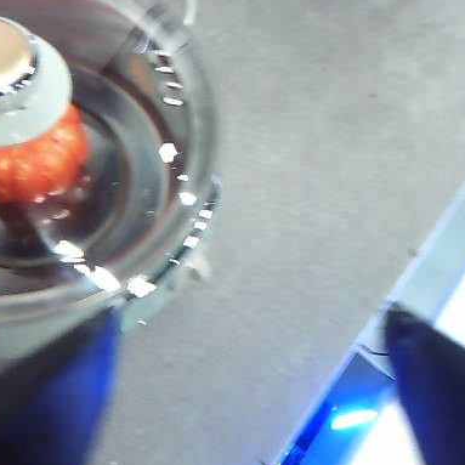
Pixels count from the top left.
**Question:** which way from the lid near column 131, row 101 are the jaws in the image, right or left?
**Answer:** Right

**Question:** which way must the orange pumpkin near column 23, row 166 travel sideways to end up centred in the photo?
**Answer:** Right

